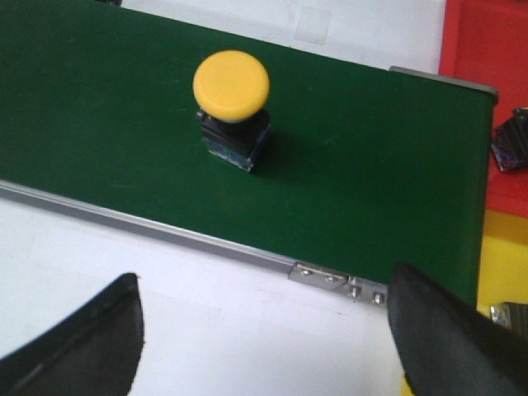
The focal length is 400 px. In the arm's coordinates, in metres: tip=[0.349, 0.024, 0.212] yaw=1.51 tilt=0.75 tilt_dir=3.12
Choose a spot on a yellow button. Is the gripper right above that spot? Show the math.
Yellow button: at (232, 82)
Spot straight below the gripper: (277, 334)
Gap right in the picture ≈ -0.015 m
Gap up in the picture ≈ 0.105 m
Picture right, in the arm's axes = (cos(yaw), sin(yaw)) = (cos(1.51), sin(1.51)) = (0.061, 0.998)
Picture up, in the arm's axes = (-sin(yaw), cos(yaw)) = (-0.998, 0.061)
Move = gap right · picture right + gap up · picture up = -0.015 · (0.061, 0.998) + 0.105 · (-0.998, 0.061) = (-0.106, -0.009) m
New position = tip + move = (0.349, 0.024) + (-0.106, -0.009) = (0.243, 0.015) m
Distance to move = √((-0.106)² + (-0.009)²) = 0.106 m
Lined up (within 0.02 m)? 0.106 ≥ 0.02, so no
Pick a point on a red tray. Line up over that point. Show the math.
Red tray: at (484, 41)
Spot straight below the gripper: (277, 334)
Gap right in the picture ≈ 0.207 m
Gap up in the picture ≈ 0.257 m
Picture right, in the arm's axes = (cos(yaw), sin(yaw)) = (cos(1.51), sin(1.51)) = (0.061, 0.998)
Picture up, in the arm's axes = (-sin(yaw), cos(yaw)) = (-0.998, 0.061)
Move = gap right · picture right + gap up · picture up = 0.207 · (0.061, 0.998) + 0.257 · (-0.998, 0.061) = (-0.244, 0.222) m
New position = tip + move = (0.349, 0.024) + (-0.244, 0.222) = (0.105, 0.246) m
Distance to move = √((-0.244)² + 0.222²) = 0.330 m
Lined up before moving (within 0.02 m)? 0.330 ≥ 0.02, so no
